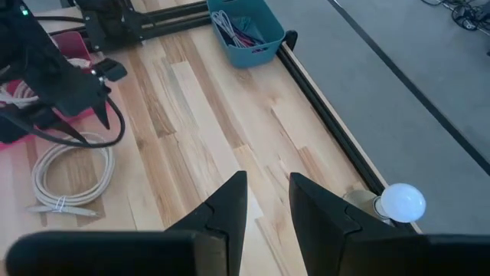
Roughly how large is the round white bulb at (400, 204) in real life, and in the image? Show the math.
Real span ≈ 5.7 cm
Endpoints: (389, 216), (416, 189)
Apparent span = sqrt((416 - 389)^2 + (216 - 189)^2) = 38 px
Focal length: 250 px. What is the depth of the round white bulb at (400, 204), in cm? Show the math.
Depth = focal length * real span / apparent span = 250 * 5.7 / 38 = 37.5 cm
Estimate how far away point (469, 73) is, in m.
2.042
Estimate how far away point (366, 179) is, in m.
0.529
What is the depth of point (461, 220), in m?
1.447
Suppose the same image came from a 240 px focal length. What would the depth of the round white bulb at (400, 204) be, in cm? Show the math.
Depth = focal length * real span / apparent span = 240 * 5.7 / 38 = 36.0 cm
